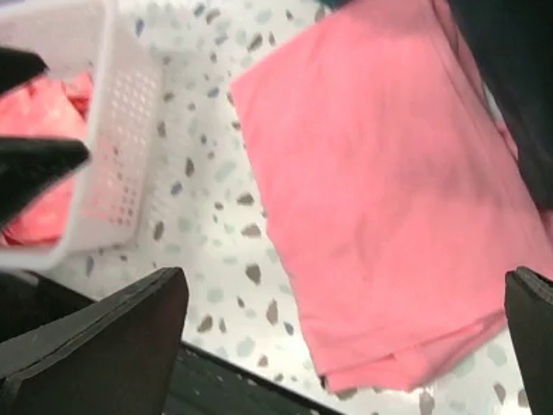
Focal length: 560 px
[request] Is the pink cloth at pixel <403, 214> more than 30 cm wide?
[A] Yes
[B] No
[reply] B
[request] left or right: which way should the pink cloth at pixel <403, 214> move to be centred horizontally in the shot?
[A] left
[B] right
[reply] A
